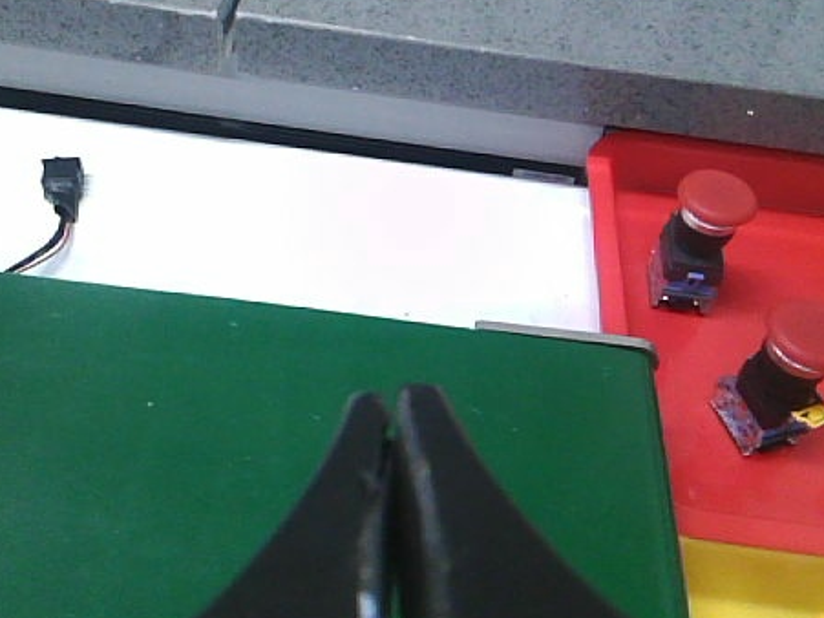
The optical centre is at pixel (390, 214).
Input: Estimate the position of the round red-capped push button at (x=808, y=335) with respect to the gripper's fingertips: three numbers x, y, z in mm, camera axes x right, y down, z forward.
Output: (174, 19, 268)
